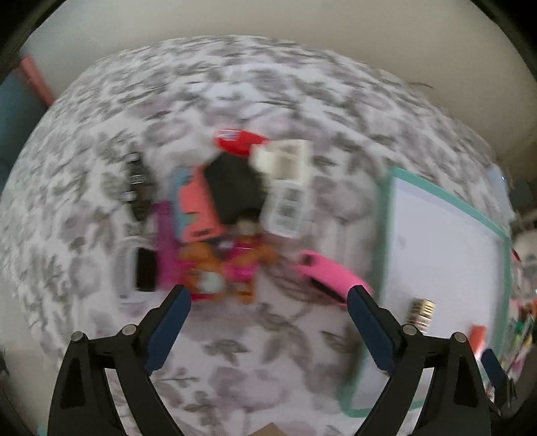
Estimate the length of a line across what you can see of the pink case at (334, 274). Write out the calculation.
Real span: about 1.7 cm
Endpoints: (325, 287), (342, 265)
Span in pixels = sqrt((342 - 325)^2 + (287 - 265)^2) = 28 px
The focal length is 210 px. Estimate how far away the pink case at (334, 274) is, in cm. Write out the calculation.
Distance from the camera = focal length * real span / span in pixels = 210 * 1.7 / 28 = 12.8 cm
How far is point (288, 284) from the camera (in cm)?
16.7
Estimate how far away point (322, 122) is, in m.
0.206
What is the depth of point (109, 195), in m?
0.184
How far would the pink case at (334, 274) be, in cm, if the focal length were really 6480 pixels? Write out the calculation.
Distance from the camera = focal length * real span / span in pixels = 6480 * 1.7 / 28 = 393.4 cm
